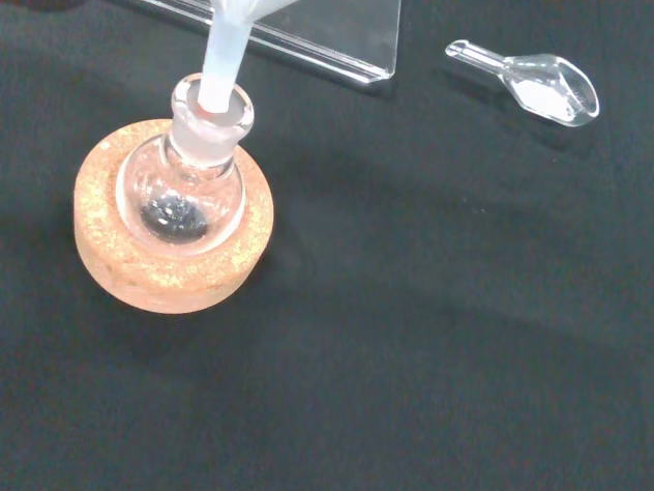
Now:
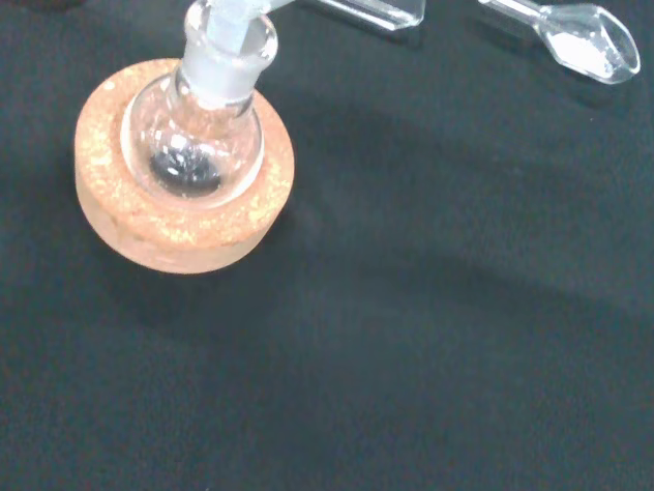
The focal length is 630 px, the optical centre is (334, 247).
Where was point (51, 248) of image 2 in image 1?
[51, 293]
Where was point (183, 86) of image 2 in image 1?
[171, 151]
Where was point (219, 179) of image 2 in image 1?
[206, 227]
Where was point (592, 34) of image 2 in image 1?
[553, 82]
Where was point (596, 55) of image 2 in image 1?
[559, 100]
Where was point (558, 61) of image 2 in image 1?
[522, 107]
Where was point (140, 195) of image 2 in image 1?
[132, 244]
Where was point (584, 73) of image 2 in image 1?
[547, 117]
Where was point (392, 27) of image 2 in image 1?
[366, 80]
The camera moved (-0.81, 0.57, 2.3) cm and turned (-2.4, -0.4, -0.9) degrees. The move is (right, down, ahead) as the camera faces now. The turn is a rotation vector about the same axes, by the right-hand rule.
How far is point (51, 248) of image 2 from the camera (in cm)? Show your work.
In image 1: (51, 293)
Lens distortion: small
With the camera's turn undone = (51, 293) rotated by (2.4, 0.4, 0.9) degrees = (56, 262)
Disparity in y = 262 − 248 = 14 px
Pixels from centre = 262 − 247 = 15 px
Depth = (focal length × move down − pixels from centre × move ahead) / disparity = (630 × 0.57 − 15 × 2.3) / 14 = (359.1 − 34.5) / 14 = 324.6 / 14 = 23.2 cm
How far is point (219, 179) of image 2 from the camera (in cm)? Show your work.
In image 1: (206, 227)
Lens distortion: small
With the camera's turn undone = (206, 227) rotated by (2.4, 0.4, 0.9) degrees = (211, 199)
Disparity in y = 199 − 179 = 20 px
Pixels from centre = 199 − 247 = -48 px
Depth = (focal length × move down − pixels from centre × move ahead) / disparity = (630 × 0.57 − (-48) × 2.3) / 20 = (359.1 − (-110.4)) / 20 = 469.5 / 20 = 23.5 cm
